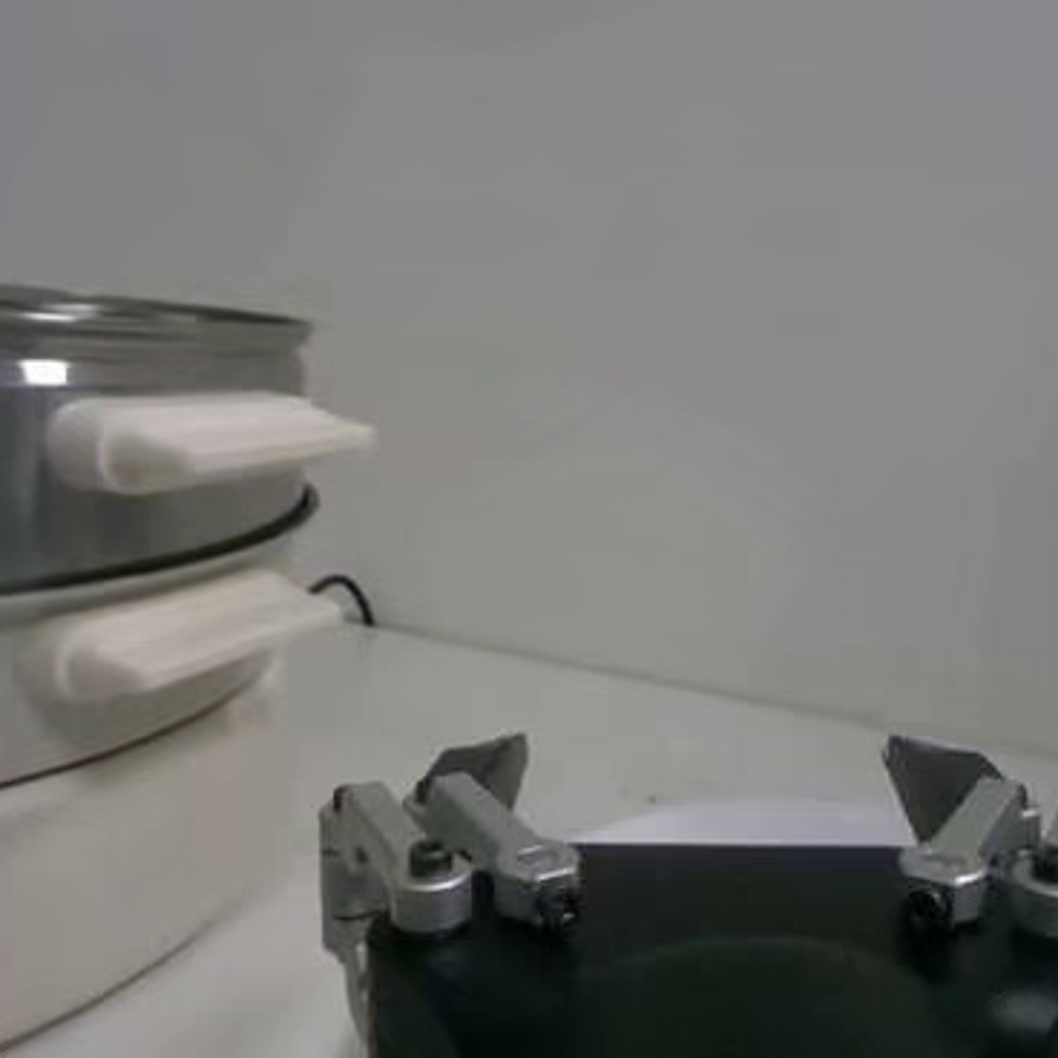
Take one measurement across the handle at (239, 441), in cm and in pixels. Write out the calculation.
True span ≈ 9.1 cm
Edges: (47, 448), (371, 437)
Span in the image = √((371 − 47)² + (448 − 437)²) = 324 px
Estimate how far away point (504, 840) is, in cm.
15.1
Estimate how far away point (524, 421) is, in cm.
62.0
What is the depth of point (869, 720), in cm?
59.0
